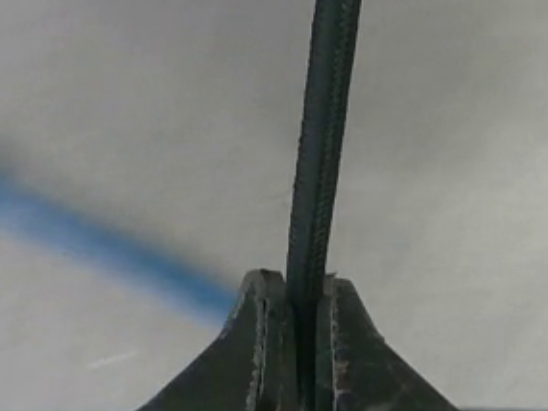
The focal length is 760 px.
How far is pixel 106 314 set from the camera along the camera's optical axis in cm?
23.5

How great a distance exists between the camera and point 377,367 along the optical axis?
0.094 m

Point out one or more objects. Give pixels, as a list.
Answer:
- thin black cable (337, 18)

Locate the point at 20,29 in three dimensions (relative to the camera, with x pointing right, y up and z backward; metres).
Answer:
(-0.063, 0.044, -0.190)

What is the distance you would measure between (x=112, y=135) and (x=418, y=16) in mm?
87

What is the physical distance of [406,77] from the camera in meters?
0.158

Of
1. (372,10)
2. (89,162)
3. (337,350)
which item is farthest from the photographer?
(89,162)

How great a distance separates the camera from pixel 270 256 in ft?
0.649

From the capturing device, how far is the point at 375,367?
3.70 inches

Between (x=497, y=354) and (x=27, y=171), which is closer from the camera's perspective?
(x=497, y=354)

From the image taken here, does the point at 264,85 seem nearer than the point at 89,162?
Yes

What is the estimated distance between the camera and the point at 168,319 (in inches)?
8.89

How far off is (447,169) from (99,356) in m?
0.137

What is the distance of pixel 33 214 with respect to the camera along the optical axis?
22.3 centimetres

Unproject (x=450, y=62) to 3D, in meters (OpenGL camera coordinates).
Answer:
(0.036, 0.029, -0.153)

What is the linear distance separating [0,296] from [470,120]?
0.548 feet

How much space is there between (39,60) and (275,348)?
123 mm

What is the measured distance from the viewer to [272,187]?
0.186m
